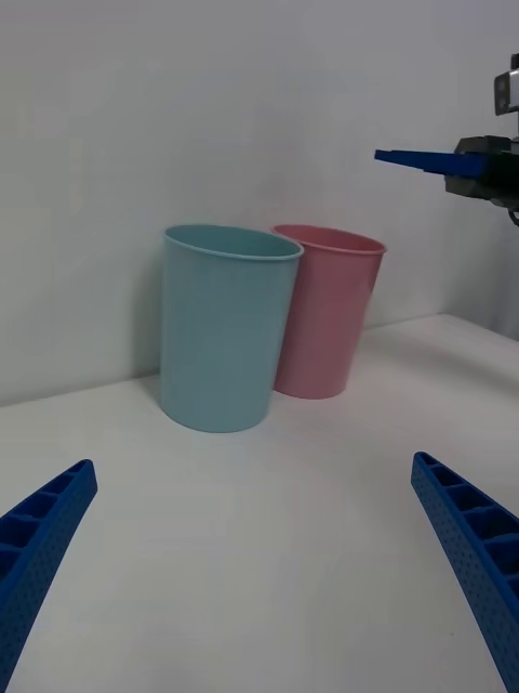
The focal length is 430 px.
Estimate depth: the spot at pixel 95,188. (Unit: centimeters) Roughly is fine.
48
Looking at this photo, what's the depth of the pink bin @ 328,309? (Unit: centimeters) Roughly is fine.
55
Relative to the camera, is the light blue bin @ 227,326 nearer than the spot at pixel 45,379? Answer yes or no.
Yes
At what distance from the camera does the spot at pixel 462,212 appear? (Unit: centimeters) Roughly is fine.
93
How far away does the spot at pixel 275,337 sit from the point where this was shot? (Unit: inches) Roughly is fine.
19
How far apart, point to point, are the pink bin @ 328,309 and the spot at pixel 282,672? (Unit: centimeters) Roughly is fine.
38
